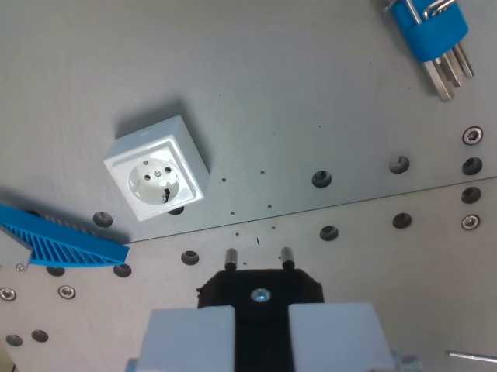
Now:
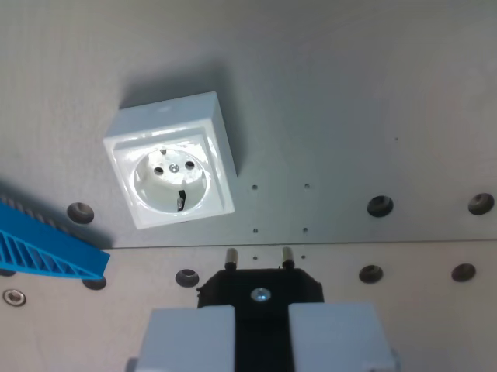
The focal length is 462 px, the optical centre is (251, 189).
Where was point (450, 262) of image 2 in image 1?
[389, 214]
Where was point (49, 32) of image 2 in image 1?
[58, 94]
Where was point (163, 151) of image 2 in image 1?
[145, 162]
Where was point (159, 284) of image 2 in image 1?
[170, 265]
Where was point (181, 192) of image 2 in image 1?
[166, 190]
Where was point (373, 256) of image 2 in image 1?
[327, 219]
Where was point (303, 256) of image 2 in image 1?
[273, 227]
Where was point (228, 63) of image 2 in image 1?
[184, 93]
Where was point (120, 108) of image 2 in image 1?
[116, 137]
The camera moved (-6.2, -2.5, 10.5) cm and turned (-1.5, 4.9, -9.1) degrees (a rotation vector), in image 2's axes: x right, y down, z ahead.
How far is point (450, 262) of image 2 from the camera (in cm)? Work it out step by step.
Same point in image 1: (389, 214)
Lens distortion: small
Corrected for the turn = (389, 214) rotated by (1.5, -4.9, 9.1) degrees = (342, 219)
Shift in x = 342 - 450 = -108 px
Pixels from centre = 342 - 251 = 91 px
Depth = (focal length * move right - pixels from centre * move ahead) / shift = (462 * (-6.2) - 91 * 10.5) / (-108) = (-2864.4 - 955.5) / (-108) = -3819.9 / (-108) = 35.4 cm
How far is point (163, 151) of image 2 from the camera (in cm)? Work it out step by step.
Same point in image 1: (145, 162)
Lens distortion: small
Corrected for the turn = (145, 162) rotated by (1.5, -4.9, 9.1) degrees = (109, 129)
Shift in x = 109 - 163 = -54 px
Pixels from centre = 109 - 251 = -142 px
Depth = (focal length * move right - pixels from centre * move ahead) / shift = (462 * (-6.2) - (-142) * 10.5) / (-54) = (-2864.4 - (-1491)) / (-54) = -1373.4 / (-54) = 25.4 cm
